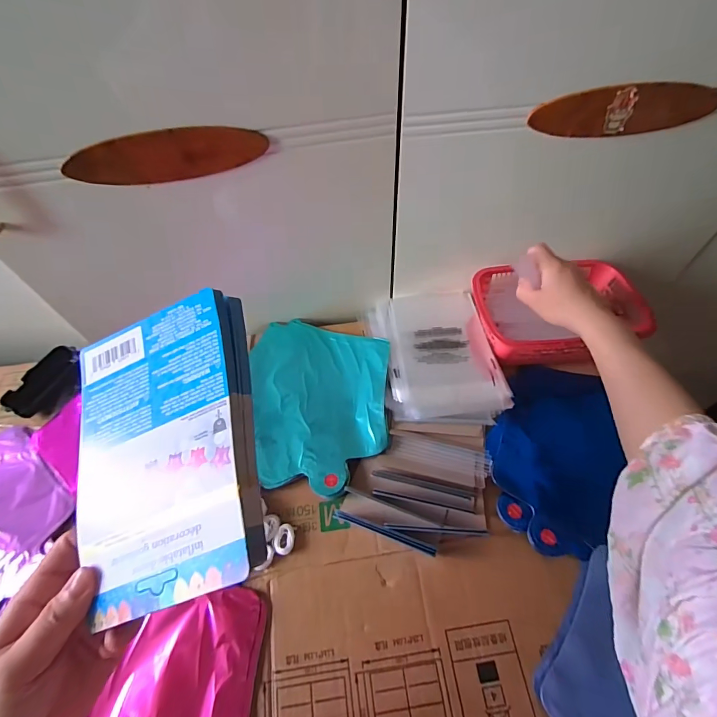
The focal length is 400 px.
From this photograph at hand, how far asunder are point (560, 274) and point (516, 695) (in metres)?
0.426

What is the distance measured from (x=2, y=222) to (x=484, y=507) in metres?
0.611

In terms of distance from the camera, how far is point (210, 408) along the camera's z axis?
9.33 inches

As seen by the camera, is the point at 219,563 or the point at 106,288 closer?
the point at 219,563

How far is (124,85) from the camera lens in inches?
18.43

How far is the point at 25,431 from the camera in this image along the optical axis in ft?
1.795

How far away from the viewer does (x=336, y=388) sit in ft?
1.796

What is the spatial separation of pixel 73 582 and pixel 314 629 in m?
0.266

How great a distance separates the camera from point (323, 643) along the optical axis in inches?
15.87

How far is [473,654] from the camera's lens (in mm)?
397

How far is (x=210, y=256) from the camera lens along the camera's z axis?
0.592 meters

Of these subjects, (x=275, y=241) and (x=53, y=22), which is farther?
(x=275, y=241)

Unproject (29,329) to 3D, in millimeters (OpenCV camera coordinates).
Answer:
(-794, -71, 962)

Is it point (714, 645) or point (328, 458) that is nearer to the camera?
point (714, 645)

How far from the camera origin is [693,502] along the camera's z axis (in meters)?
0.291

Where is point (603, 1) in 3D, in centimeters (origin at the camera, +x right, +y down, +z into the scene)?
(30.8, -44.9, 50.2)

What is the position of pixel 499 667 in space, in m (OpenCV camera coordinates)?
(0.138, 0.303, 0.391)

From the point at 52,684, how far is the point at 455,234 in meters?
0.696

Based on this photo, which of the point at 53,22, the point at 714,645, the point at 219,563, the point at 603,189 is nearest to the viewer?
the point at 219,563

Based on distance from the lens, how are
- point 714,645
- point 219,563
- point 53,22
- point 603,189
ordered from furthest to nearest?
point 603,189, point 53,22, point 714,645, point 219,563

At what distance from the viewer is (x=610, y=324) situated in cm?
40.4

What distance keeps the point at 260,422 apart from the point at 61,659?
317 mm

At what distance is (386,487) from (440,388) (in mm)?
153
